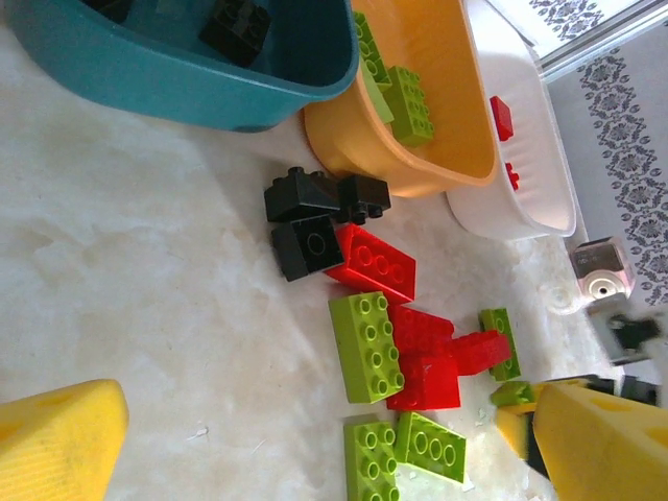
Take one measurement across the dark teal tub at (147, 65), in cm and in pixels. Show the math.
Actual size ≈ 14.8 cm
Edges: (39, 65), (357, 65)
Size in pixels = 357 − 39 = 318 px
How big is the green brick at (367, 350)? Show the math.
Actual size ≈ 6.2 cm
Edges: (356, 296), (378, 400)
Size in pixels = √((378 − 356)² + (400 − 296)²) = 106 px
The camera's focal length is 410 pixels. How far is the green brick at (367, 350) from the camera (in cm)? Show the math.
Depth = focal length × actual size ÷ size in pixels = 410 × 6.2 ÷ 106 = 24.0 cm
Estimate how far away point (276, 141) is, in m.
0.27
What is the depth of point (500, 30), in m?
0.45
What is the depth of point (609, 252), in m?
0.55
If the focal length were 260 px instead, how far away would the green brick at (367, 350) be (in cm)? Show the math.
Depth = focal length × actual size ÷ size in pixels = 260 × 6.2 ÷ 106 = 15.2 cm
